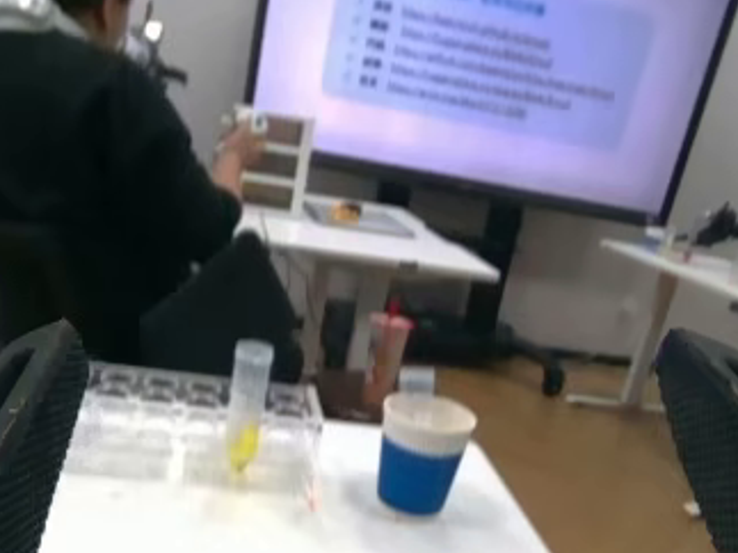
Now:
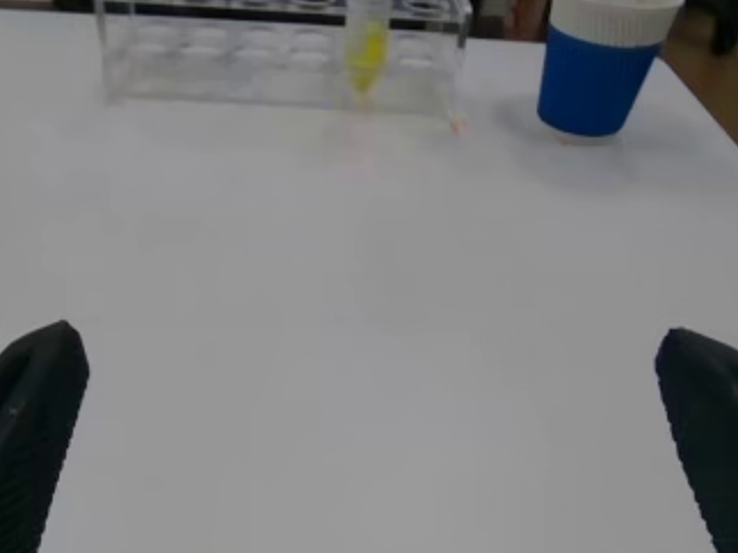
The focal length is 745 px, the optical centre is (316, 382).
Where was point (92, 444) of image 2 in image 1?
out of view
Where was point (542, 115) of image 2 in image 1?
[380, 494]
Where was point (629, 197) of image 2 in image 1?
out of view
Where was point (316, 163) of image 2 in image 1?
[197, 535]
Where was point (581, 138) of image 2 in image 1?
[410, 515]
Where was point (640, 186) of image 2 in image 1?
out of view
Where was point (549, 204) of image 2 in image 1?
out of view
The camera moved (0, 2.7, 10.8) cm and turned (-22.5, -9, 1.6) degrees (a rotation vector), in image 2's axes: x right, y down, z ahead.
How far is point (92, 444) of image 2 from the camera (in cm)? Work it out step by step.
Same point in image 1: out of view, so can't triangulate
Estimated depth ≈ 28.5 cm
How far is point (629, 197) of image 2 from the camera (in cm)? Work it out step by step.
Same point in image 1: out of view, so can't triangulate
Estimated depth ≈ 44.5 cm
